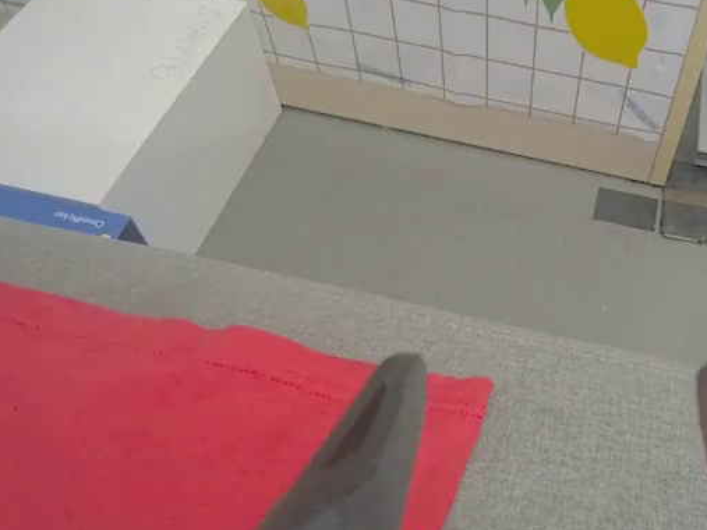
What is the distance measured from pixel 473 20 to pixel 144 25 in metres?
0.34

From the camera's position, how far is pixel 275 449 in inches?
10.15

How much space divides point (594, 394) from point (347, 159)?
630mm

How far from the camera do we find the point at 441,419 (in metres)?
0.25

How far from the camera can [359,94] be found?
83.4 cm

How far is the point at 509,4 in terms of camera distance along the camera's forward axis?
2.157ft

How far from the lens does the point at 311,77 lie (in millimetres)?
844

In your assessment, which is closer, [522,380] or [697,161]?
[522,380]

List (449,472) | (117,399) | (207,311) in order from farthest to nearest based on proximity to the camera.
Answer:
(207,311), (117,399), (449,472)

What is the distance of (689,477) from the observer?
0.23 m

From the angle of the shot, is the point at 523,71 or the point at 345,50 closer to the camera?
the point at 523,71

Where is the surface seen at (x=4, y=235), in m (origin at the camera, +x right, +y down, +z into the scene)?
(-0.151, -0.012, 0.356)

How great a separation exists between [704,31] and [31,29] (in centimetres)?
67.1

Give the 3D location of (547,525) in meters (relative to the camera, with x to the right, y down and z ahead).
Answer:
(0.066, 0.090, 0.226)

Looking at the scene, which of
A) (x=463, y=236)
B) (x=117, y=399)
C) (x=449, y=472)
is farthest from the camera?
(x=463, y=236)

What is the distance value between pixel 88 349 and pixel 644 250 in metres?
0.59

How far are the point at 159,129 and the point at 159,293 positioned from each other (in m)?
0.42

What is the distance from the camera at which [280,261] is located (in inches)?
30.77

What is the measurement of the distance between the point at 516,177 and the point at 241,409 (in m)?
0.60

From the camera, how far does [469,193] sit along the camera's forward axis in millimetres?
796

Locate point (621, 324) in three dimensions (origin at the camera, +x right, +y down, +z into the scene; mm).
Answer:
(272, 59, 666)

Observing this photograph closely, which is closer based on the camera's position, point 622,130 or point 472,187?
point 622,130

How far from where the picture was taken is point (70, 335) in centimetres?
30.4
